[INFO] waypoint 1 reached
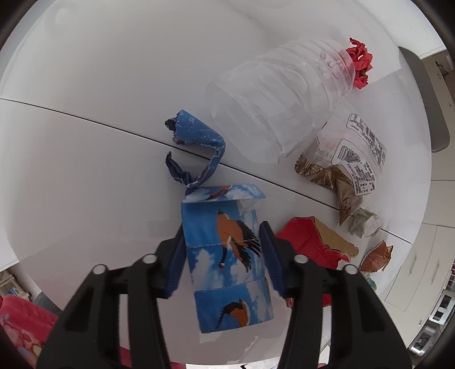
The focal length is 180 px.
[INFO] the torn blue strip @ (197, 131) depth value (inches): 4
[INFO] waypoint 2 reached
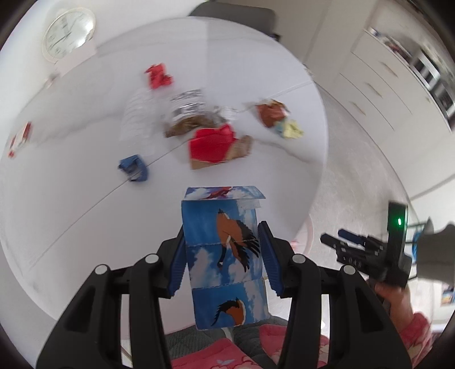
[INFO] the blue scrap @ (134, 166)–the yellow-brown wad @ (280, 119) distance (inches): 11
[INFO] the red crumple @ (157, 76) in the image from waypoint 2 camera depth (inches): 12
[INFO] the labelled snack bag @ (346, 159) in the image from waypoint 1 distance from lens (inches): 4
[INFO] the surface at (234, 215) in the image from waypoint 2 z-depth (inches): 4
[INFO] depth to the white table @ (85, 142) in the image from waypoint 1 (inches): 4
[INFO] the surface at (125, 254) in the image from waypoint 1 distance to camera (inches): 5
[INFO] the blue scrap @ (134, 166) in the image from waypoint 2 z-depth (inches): 10
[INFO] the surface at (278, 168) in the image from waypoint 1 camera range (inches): 5
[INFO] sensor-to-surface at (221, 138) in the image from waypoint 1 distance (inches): 4
